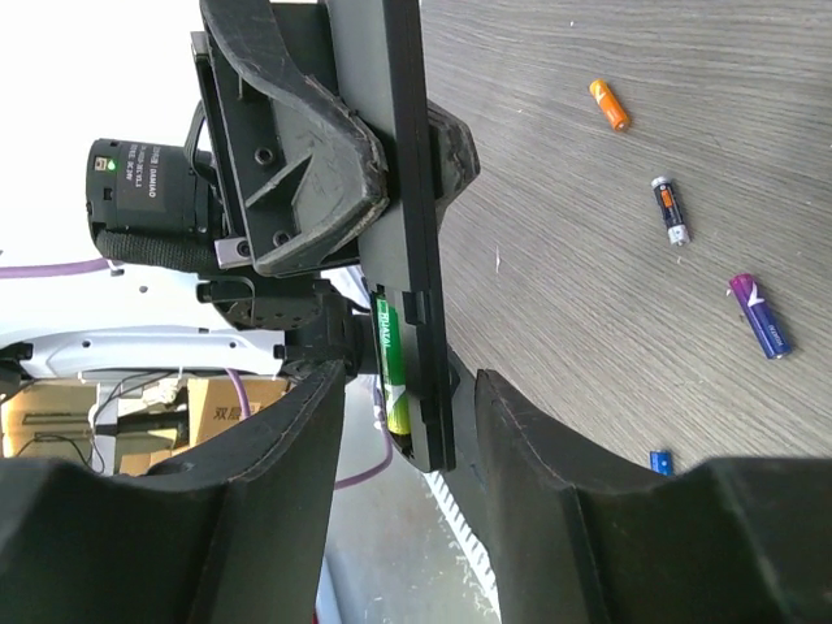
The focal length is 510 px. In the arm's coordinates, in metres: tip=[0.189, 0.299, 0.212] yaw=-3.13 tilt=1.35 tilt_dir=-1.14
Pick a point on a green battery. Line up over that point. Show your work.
Green battery: at (393, 364)
Going straight down, the gripper lands at: (408, 372)
Error right in the image ~ 0.000 m
Error up in the image ~ 0.002 m
Image right, in the arm's axes = (cos(yaw), sin(yaw)) = (cos(-3.13), sin(-3.13)) = (-1.000, -0.012)
Image up, in the arm's axes = (-sin(yaw), cos(yaw)) = (0.012, -1.000)
Move = error right * image right + error up * image up = 0.000 * (-1.000, -0.012) + 0.002 * (0.012, -1.000) = (0.000, -0.002) m
New position = tip + move = (0.189, 0.299) + (0.000, -0.002) = (0.189, 0.297) m
Length of the move = sqrt(0.000**2 + (-0.002)**2) = 0.002 m
Already lined up (within 0.02 m)? 0.002 < 0.02, so yes
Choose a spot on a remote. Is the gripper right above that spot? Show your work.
Remote: at (414, 195)
Going straight down, the gripper lands at: (408, 372)
Error right in the image ~ 0.037 m
Error up in the image ~ 0.036 m
Image right, in the arm's axes = (cos(yaw), sin(yaw)) = (cos(-3.13), sin(-3.13)) = (-1.000, -0.012)
Image up, in the arm's axes = (-sin(yaw), cos(yaw)) = (0.012, -1.000)
Move = error right * image right + error up * image up = 0.037 * (-1.000, -0.012) + 0.036 * (0.012, -1.000) = (-0.037, -0.036) m
New position = tip + move = (0.189, 0.299) + (-0.037, -0.036) = (0.152, 0.263) m
Length of the move = sqrt((-0.037)**2 + (-0.036)**2) = 0.052 m
Lined up (within 0.02 m)? 0.052 >= 0.02, so no
